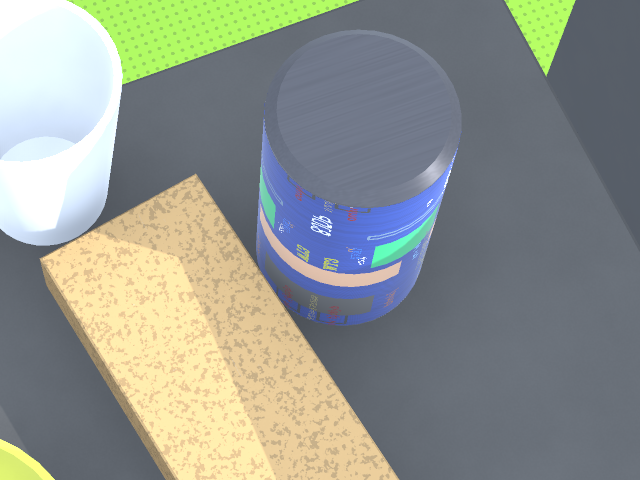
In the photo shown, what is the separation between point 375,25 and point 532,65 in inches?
2.68

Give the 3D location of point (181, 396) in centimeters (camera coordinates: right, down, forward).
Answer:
(-5.0, 5.7, 60.8)

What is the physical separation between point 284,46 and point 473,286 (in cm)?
13.0

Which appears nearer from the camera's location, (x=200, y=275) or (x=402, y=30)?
(x=200, y=275)

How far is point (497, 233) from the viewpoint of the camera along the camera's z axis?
0.672 m

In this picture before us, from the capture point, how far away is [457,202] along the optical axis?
677 mm

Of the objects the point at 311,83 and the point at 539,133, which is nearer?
the point at 311,83

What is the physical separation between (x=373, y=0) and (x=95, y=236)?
0.168 m

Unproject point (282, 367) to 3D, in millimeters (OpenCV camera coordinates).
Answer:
(-14, 47, 614)

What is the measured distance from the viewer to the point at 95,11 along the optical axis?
1.591 meters

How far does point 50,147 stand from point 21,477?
0.143 m

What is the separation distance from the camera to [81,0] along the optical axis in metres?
1.595

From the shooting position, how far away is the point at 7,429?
2.065 ft

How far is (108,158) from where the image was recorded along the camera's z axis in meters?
0.617

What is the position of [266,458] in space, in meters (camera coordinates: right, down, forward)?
(-0.019, 0.078, 0.601)

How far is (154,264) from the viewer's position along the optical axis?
0.627 metres

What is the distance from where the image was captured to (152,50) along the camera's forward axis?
157.9 centimetres

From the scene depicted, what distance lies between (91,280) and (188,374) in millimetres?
52

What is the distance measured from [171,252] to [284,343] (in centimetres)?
5.5

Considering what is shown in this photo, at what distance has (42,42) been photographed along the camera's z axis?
618mm

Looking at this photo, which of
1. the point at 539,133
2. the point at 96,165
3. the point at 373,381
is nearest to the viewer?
the point at 96,165

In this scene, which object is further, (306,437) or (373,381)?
(373,381)

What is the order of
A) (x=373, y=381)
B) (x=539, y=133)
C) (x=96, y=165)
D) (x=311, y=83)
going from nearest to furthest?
(x=311, y=83)
(x=96, y=165)
(x=373, y=381)
(x=539, y=133)
